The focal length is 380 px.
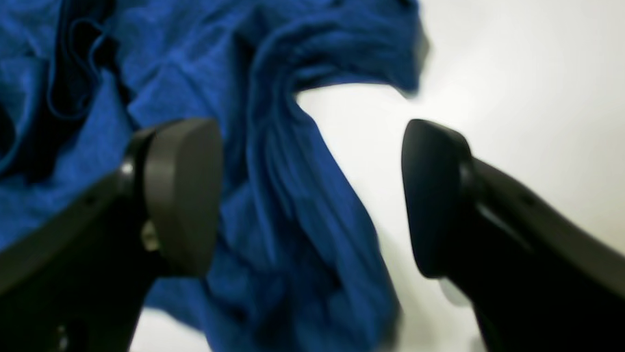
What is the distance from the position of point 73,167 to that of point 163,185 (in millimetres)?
209

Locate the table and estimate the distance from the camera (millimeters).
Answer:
(577,57), 141 millimeters

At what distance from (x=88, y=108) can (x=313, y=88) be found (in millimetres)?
156

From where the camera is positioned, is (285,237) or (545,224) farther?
(285,237)

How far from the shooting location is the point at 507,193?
0.070 m

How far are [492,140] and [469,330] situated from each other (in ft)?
0.252

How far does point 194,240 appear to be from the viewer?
0.088 meters

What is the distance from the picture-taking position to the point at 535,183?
0.143 m

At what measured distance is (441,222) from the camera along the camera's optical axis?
0.079 meters

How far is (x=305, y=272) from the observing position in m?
0.170

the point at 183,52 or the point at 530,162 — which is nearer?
the point at 530,162

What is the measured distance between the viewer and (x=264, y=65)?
0.183 m

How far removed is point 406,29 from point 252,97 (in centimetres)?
7.9

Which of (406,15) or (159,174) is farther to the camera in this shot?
(406,15)

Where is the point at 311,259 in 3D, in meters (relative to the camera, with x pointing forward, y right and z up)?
(0.170, 0.000, -0.037)

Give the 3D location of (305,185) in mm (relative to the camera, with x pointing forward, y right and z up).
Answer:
(173, -3, -4)

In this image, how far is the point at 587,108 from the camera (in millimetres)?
139

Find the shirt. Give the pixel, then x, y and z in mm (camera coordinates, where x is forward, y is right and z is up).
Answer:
[176, 92], at (207, -74, 46)

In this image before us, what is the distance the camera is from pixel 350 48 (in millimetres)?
171
